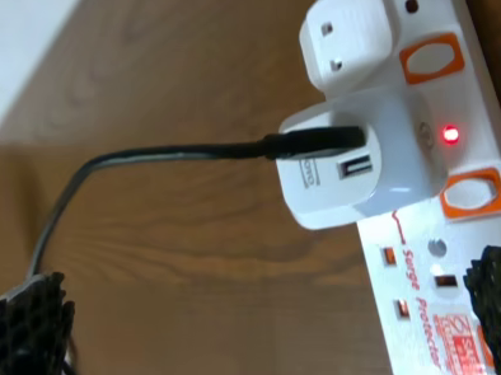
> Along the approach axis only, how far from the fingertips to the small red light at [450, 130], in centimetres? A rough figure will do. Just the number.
7
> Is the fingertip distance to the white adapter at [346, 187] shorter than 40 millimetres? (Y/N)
N
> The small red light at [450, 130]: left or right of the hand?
right
